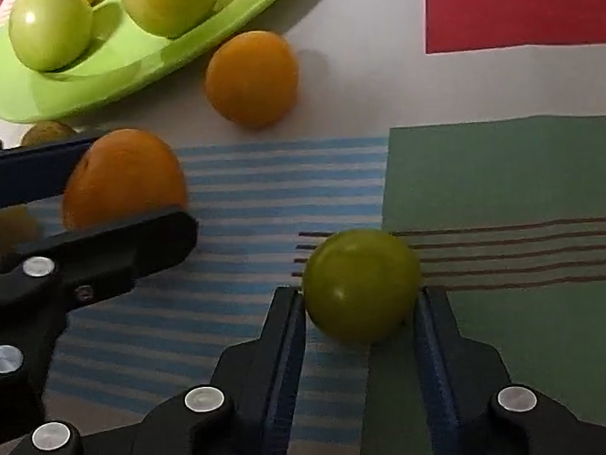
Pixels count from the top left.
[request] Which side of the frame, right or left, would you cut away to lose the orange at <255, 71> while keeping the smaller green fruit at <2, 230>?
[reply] right
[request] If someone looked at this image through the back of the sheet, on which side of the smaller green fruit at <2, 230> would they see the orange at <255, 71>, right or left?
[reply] left
